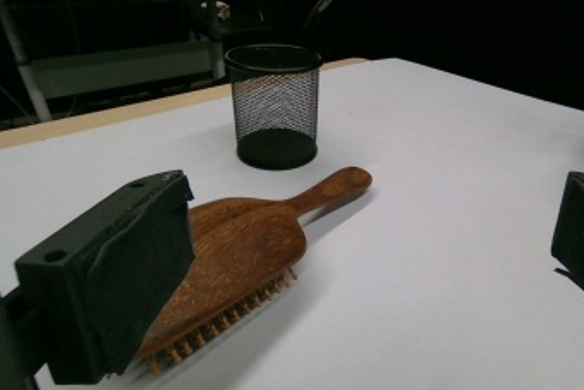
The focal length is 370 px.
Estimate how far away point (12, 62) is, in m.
1.299
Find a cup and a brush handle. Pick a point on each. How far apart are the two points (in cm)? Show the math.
Cup: pixel (280, 136), depth: about 34.7 cm
Brush handle: pixel (347, 182), depth: about 31.0 cm
Gap across the image: about 7.6 cm
Depth gap = 34.7 - 31.0 = 3.7 cm
Straight-line distance = sqrt(gap across the image^2 + depth gap^2) = sqrt(7.6^2 + 3.7^2) = 8.5 cm
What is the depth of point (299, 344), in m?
0.209
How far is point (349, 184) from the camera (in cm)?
31.0
